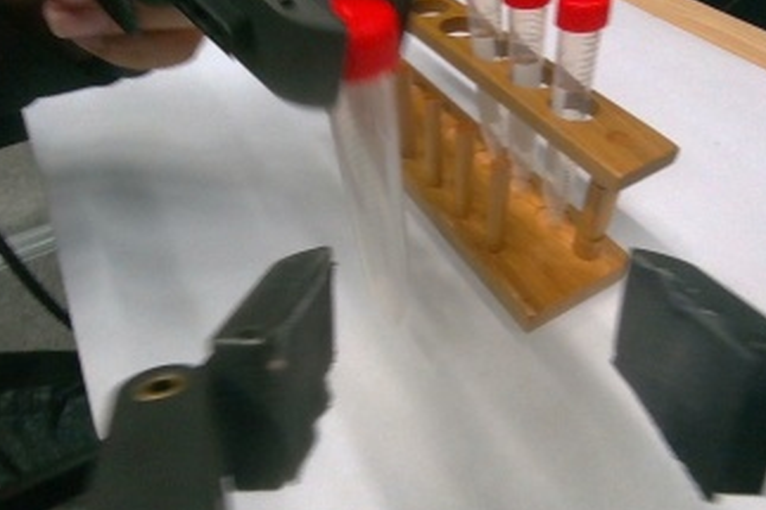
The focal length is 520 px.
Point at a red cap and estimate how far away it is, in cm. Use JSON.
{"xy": [584, 1], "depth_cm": 19.6}
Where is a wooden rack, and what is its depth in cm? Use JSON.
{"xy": [544, 262], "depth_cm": 26.4}
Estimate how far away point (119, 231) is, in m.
0.305
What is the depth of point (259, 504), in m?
0.205
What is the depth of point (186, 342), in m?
0.254
